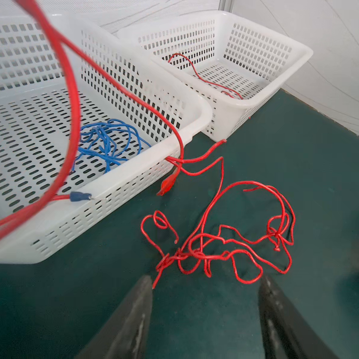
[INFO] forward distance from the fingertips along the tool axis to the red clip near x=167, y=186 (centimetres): 18
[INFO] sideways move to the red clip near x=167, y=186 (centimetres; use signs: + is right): -5
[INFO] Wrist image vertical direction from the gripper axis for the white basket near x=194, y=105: up
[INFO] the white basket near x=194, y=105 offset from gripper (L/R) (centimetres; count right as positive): -1
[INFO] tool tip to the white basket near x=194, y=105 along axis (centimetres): 20
